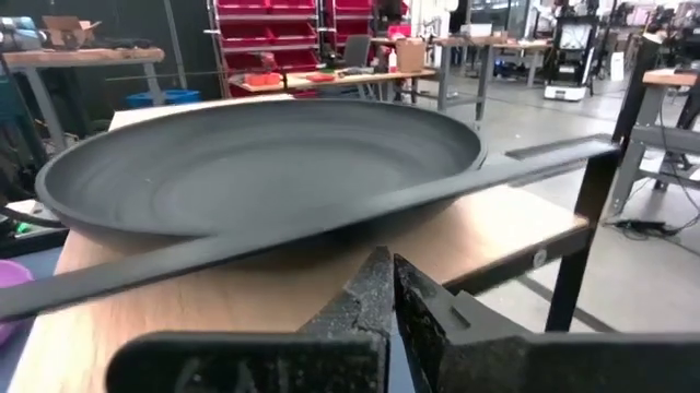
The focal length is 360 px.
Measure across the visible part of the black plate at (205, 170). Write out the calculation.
Physical span ≈ 19.3 cm
Edge pixels: (46, 202), (460, 123)
Apparent span = sqrt((460 - 46)^2 + (202 - 123)^2) = 421 px
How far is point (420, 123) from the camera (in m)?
0.23
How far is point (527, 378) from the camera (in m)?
0.04
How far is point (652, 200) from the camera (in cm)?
226.2
